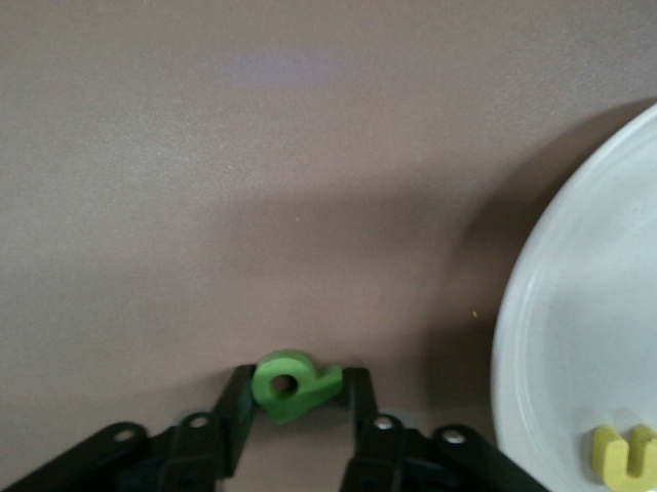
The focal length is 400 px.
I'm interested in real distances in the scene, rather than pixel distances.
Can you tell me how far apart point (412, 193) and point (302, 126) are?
0.047 m

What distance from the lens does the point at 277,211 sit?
14.7 centimetres

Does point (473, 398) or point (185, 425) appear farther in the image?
point (473, 398)

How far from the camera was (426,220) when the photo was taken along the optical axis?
0.147 meters

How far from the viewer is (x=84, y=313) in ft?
0.501

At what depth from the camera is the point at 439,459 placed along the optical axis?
4.10 inches

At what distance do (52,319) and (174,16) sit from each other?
0.122m

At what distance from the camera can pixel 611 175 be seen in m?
0.136

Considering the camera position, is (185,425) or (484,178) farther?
(484,178)

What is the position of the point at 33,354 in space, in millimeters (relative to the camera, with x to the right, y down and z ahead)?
(-118, 42, 155)

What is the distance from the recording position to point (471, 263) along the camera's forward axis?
0.148 meters

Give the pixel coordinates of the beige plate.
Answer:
(559, 339)

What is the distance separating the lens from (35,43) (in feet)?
0.457

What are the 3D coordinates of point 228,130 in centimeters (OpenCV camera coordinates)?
(-3.7, -4.2, 14.3)

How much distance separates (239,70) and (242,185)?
4.0cm

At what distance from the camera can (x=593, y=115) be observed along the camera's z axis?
0.462 ft

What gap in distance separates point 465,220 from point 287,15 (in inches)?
3.80
